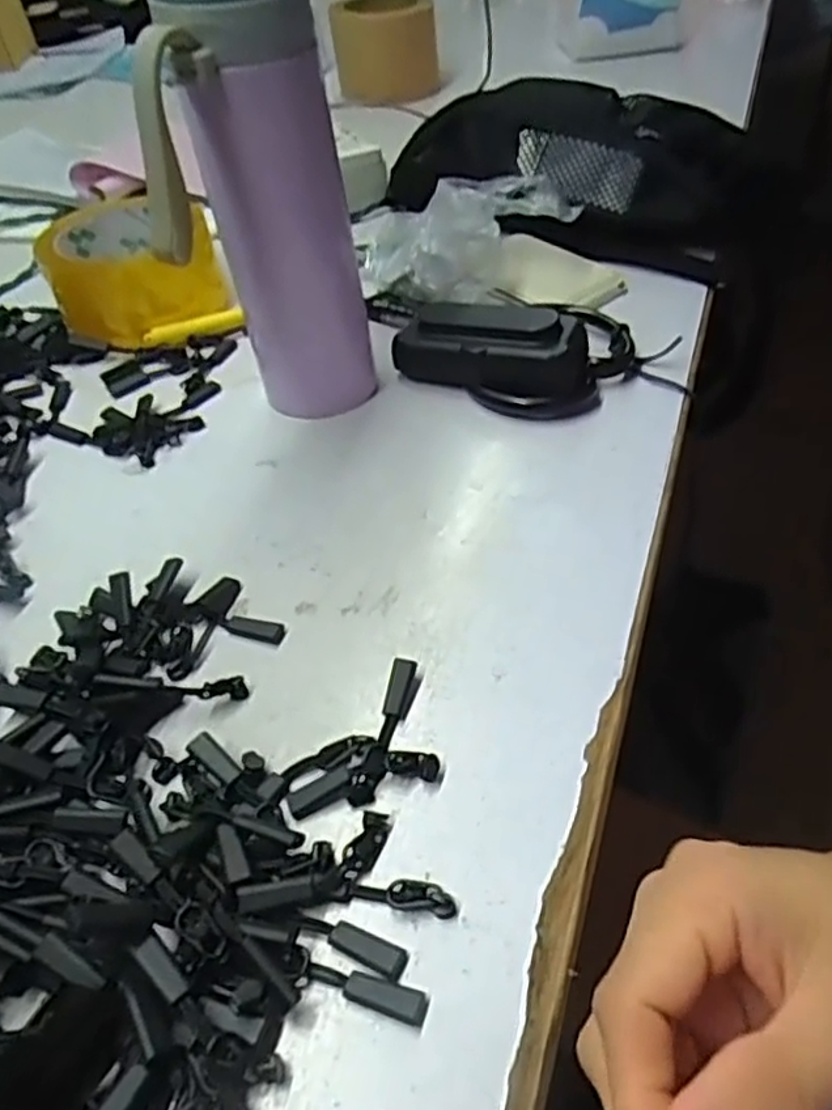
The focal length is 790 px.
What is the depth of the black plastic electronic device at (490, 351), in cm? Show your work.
Opposite edges: (393, 337), (590, 359)
Actual span ≈ 11.0 cm
Apparent span = sqrt((590 - 393)^2 + (359 - 337)^2) = 198 px
Depth = focal length * actual span / apparent span = 790 * 11.0 / 198 = 43.9 cm
